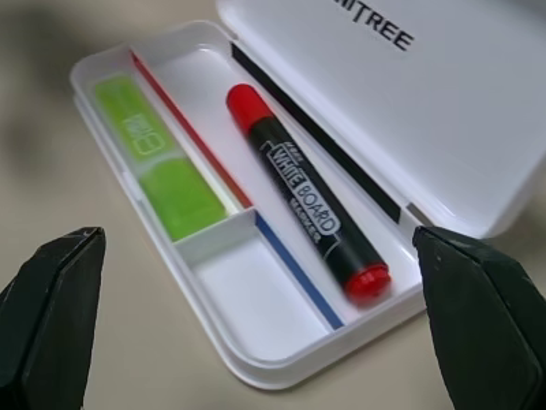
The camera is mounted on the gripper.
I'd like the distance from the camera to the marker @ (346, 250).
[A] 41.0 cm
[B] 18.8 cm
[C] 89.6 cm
[B] 18.8 cm
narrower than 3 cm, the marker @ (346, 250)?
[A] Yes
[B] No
[A] Yes
